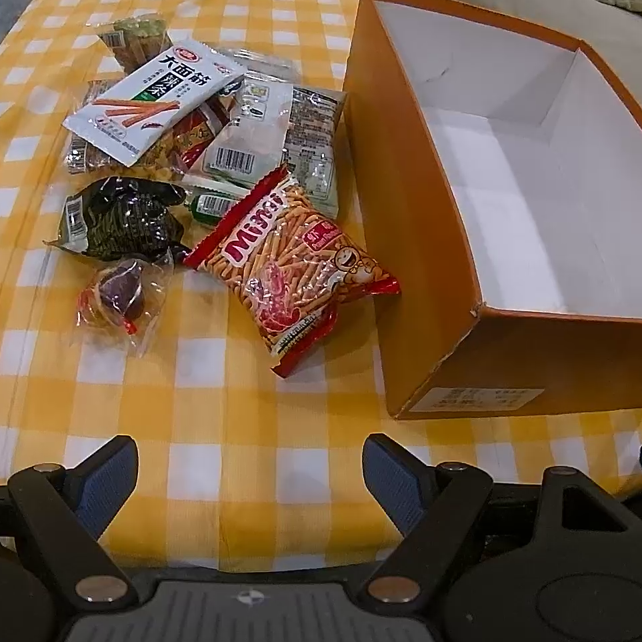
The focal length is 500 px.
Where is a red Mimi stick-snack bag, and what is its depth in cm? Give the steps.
Position in the image: (295, 261)
Edges: (245, 306), (339, 228)
Span in pixels = √((339 - 245)² + (306 - 228)²) = 122 px
Actual span ≈ 6.4 cm
Depth = focal length · actual span / span in pixels = 500 · 6.4 / 122 = 26.2 cm
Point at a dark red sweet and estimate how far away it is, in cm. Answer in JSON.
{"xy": [121, 301], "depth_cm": 25.0}
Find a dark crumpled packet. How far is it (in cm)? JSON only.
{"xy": [121, 218], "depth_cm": 28.5}
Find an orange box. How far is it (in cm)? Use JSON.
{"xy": [561, 375], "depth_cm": 20.6}
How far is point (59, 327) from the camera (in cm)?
27.6
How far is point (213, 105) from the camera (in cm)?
34.4
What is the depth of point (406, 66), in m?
0.358
